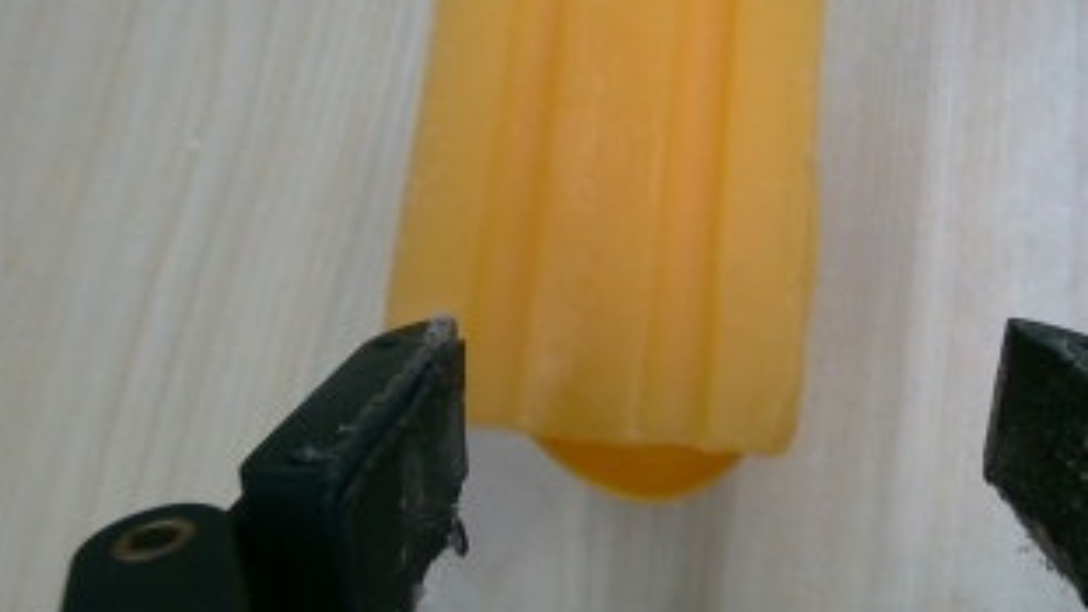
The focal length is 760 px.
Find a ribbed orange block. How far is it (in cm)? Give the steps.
Location: (606, 236)
Edges: (411, 186), (813, 200)
Span in pixels = sqrt((813 - 411)^2 + (200 - 186)^2) = 402 px
Real span ≈ 6.9 cm
Distance = focal length * real span / span in pixels = 760 * 6.9 / 402 = 13.0 cm
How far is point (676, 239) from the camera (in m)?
0.125
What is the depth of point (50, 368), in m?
0.230
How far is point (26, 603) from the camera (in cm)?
21.5
